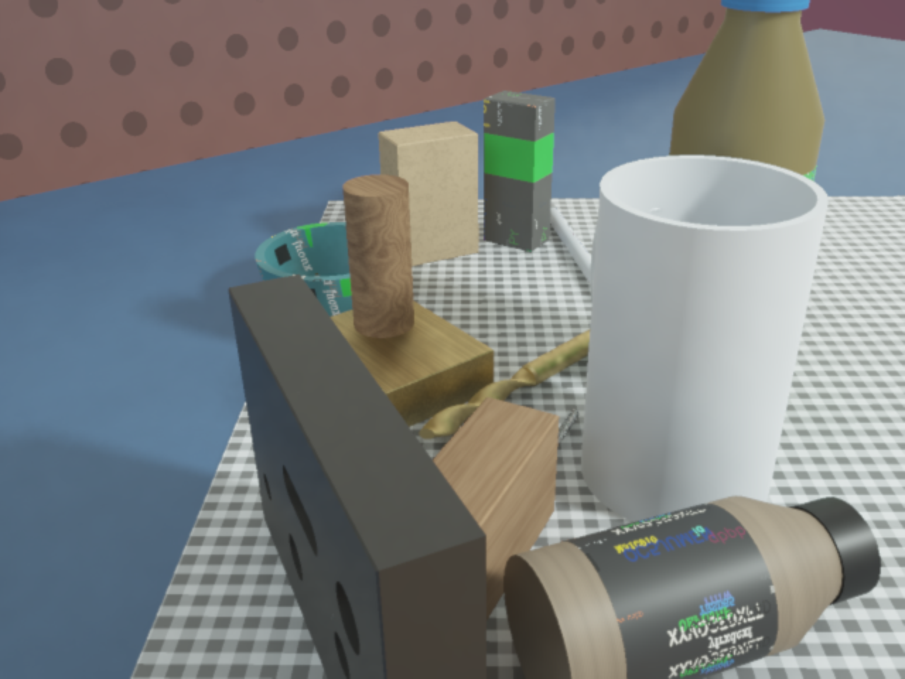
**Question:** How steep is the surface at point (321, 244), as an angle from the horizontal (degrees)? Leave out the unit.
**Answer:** 76

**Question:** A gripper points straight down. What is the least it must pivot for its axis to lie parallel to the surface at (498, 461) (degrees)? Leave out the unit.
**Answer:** 90

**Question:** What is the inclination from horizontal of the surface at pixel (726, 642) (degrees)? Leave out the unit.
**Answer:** 80

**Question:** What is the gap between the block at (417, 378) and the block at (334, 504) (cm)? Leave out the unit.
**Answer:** 4.6

